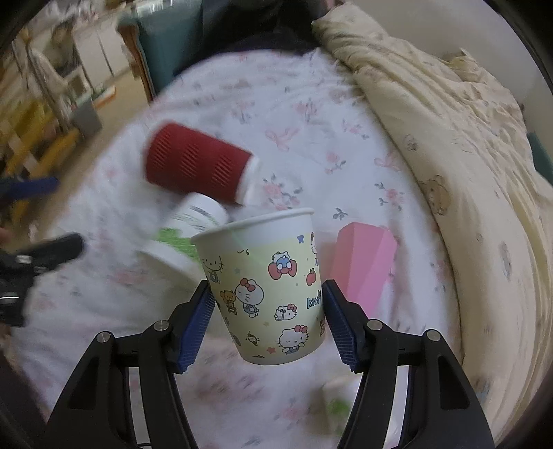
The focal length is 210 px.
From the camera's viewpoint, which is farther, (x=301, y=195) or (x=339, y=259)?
(x=301, y=195)

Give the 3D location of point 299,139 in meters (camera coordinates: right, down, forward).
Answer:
(0.048, -0.139, 0.303)

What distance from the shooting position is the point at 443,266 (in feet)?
0.70

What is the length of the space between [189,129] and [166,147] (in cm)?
3.6

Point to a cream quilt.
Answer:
[467, 138]

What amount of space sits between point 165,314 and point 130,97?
1796mm

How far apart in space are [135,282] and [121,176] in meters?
0.16

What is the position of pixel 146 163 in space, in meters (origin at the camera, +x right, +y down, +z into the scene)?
(-0.135, -0.074, 0.201)

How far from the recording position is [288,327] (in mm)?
91

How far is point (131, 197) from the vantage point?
0.25 meters

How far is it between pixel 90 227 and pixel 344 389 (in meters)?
0.36

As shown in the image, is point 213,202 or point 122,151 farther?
point 122,151

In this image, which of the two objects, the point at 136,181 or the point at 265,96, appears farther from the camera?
the point at 265,96

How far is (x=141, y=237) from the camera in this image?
229 mm

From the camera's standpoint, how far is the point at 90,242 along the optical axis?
8.53 inches

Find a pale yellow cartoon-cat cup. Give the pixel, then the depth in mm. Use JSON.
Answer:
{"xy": [266, 290], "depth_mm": 88}

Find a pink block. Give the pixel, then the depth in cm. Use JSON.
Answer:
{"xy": [363, 266], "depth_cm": 18.0}

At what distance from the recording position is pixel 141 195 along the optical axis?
0.25m

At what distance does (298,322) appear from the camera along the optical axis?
0.09 metres

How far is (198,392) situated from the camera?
0.12m
